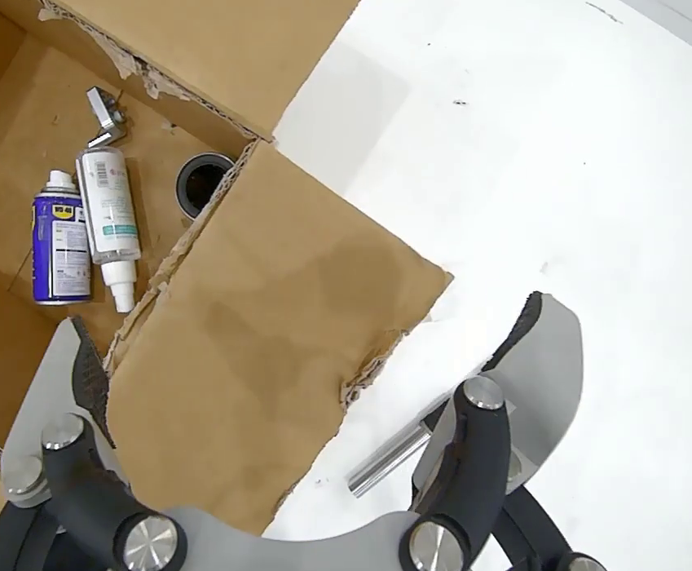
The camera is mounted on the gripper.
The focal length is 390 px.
**Point (350, 368) and point (19, 299): which one is nearer to the camera? Return JSON.**
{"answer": "point (350, 368)"}

**So how far away from us is point (348, 453) in this picture? Use cm. Return JSON.**
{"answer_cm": 36.0}

**Find the depth of point (554, 247). Use cm. Return JSON.**
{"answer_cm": 35.2}

**How far back from the lens is point (301, 428)? Use cm. Return JSON.**
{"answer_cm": 21.3}

**What's the distance between point (554, 247) and point (301, 428)? Use cm. Return JSON.**
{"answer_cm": 27.3}

**Estimate the distance that separates point (348, 453) and point (275, 343). Use cm. Return JSON.**
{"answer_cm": 20.5}

**From this vantage point, how far off is point (275, 343)? Use cm. Return JSON.**
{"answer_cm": 20.1}

**Give me the depth of point (240, 288). Use cm. Return JSON.**
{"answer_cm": 19.4}

